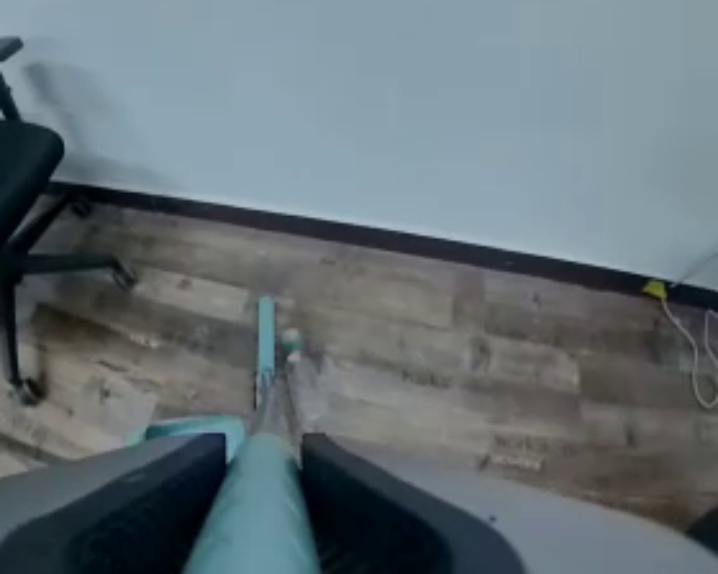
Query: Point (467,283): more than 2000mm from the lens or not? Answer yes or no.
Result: No
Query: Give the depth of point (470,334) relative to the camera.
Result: 910mm
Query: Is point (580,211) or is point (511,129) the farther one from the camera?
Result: Point (580,211)
